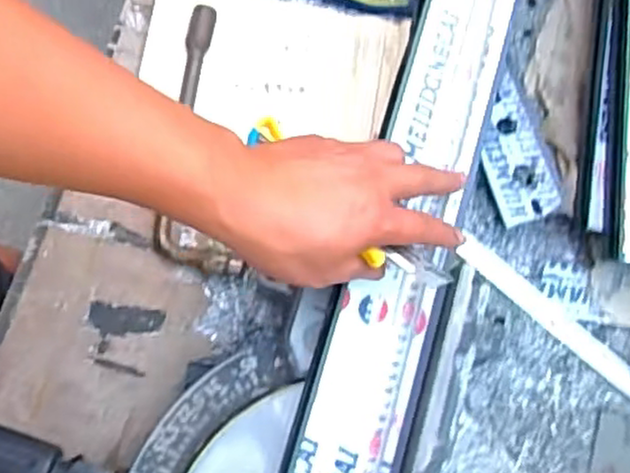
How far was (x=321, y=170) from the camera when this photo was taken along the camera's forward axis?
1.451ft

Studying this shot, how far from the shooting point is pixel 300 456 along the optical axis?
1.646 feet

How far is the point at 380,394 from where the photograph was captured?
1.687 feet

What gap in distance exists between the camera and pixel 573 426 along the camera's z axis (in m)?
0.621

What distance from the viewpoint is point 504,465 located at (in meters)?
0.542

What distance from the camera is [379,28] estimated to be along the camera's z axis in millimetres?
690

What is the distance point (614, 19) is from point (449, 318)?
1.134 feet

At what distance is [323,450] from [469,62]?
326 mm

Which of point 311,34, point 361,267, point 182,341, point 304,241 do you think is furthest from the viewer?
point 311,34

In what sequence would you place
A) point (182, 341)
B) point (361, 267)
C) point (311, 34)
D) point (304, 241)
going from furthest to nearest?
point (311, 34)
point (182, 341)
point (361, 267)
point (304, 241)

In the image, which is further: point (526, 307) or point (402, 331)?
point (526, 307)

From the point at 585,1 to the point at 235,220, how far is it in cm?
52.9

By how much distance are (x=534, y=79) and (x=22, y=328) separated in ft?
1.781

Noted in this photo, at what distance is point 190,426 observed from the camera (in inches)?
21.75

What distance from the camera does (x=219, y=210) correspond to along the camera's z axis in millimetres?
398

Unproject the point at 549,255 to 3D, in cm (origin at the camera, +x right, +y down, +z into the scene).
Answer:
(21.8, 1.8, 66.8)

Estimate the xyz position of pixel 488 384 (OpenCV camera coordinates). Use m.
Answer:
(0.152, 0.130, 0.628)

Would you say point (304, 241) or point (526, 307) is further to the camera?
point (526, 307)

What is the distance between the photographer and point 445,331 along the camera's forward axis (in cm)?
49.7

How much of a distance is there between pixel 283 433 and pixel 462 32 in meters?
0.351

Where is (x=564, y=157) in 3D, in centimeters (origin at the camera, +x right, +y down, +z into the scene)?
(23.5, -7.5, 68.0)

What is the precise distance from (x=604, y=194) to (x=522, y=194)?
0.226 ft

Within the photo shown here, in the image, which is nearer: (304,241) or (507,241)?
(304,241)
